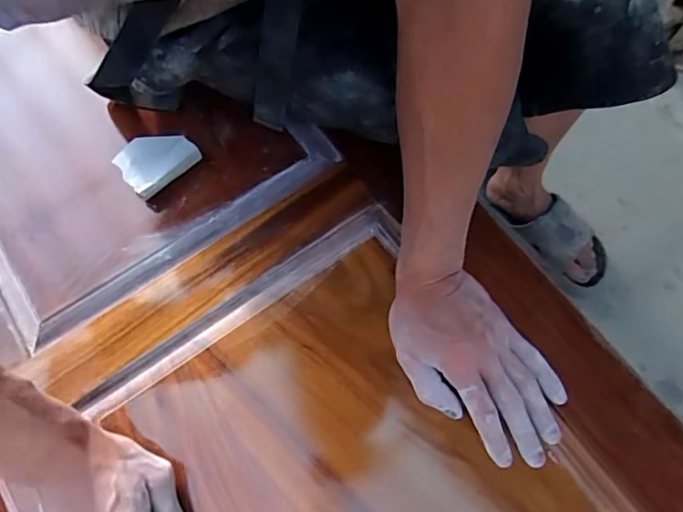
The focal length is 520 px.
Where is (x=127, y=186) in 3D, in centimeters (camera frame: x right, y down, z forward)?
(-20.9, -6.8, 51.0)

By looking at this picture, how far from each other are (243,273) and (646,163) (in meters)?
0.805

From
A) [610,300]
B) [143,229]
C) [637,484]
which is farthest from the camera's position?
[610,300]

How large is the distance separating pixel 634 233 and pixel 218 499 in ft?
2.614

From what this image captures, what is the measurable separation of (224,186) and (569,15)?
0.369 m

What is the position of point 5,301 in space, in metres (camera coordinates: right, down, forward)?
(-0.309, 0.041, 0.482)

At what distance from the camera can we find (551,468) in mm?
415

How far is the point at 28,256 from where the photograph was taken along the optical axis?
19.43 inches

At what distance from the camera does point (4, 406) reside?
34.7 centimetres

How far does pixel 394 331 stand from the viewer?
44.5 centimetres

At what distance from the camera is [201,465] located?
425 millimetres

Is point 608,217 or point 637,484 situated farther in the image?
point 608,217

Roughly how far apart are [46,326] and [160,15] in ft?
0.968

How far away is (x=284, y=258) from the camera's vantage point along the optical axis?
491 mm

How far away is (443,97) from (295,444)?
0.959 feet

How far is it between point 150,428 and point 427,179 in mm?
306

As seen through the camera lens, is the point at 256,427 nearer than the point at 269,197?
Yes

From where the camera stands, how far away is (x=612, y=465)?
41.6 cm

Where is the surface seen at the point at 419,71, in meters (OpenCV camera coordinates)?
(0.049, -0.115, 0.325)

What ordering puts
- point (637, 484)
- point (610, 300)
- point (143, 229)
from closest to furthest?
point (637, 484), point (143, 229), point (610, 300)

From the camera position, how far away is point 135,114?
21.56 inches

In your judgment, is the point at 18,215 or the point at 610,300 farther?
the point at 610,300

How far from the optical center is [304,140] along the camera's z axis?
53.6 centimetres
